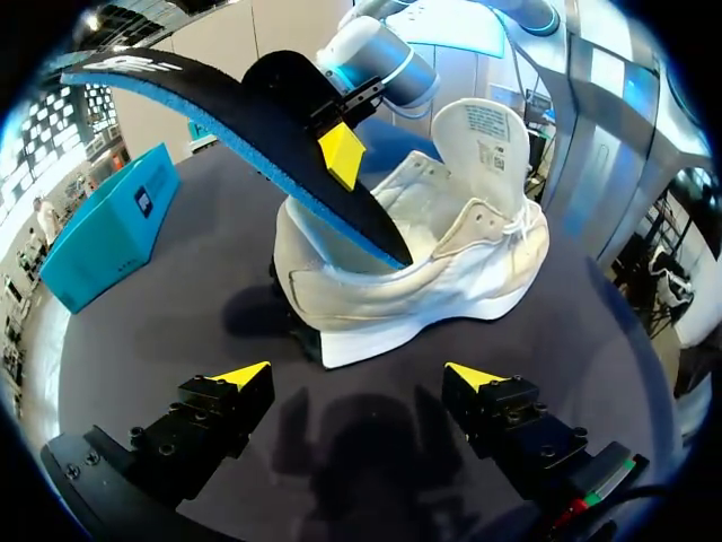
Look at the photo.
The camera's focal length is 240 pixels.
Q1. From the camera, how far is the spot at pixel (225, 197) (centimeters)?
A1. 38.5 centimeters

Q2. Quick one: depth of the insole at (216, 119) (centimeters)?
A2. 4.9 centimeters

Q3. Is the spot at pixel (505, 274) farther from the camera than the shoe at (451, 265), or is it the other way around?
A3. the spot at pixel (505, 274)

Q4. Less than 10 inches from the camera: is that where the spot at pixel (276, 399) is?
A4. yes

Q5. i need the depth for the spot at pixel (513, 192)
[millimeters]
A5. 131 millimeters

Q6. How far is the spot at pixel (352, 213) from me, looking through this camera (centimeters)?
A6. 10.5 centimeters

